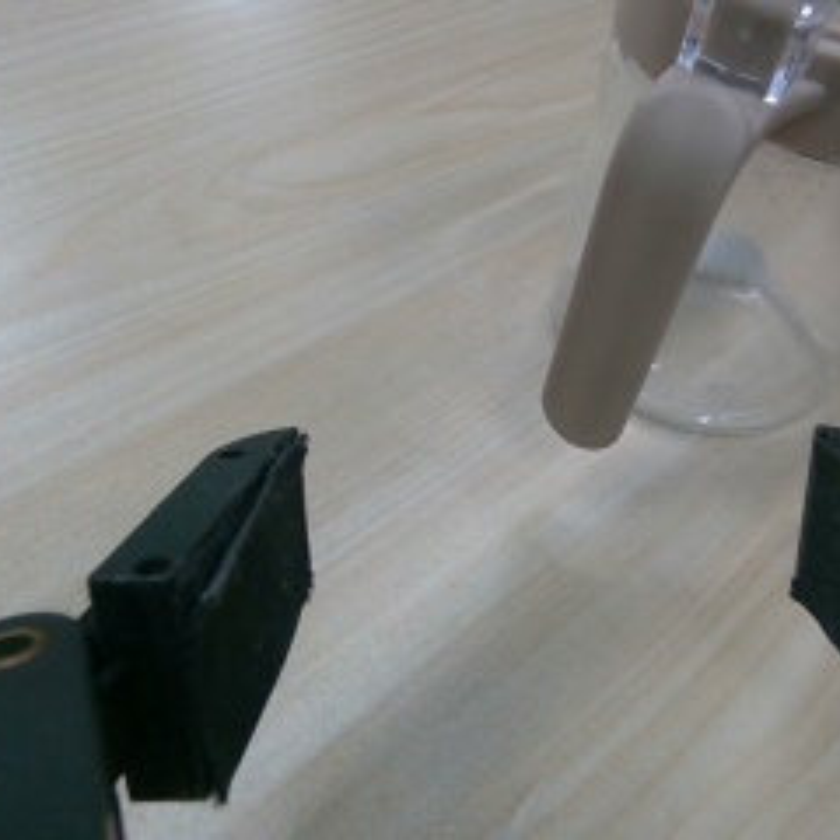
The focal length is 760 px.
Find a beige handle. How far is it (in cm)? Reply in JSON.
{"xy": [694, 131], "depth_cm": 10.8}
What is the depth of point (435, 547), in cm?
15.7
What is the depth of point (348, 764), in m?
0.128
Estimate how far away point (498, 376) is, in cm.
18.9
